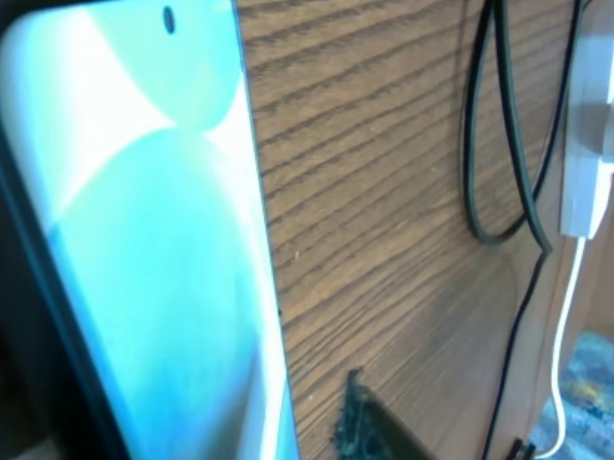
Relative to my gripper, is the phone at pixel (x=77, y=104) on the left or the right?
Left
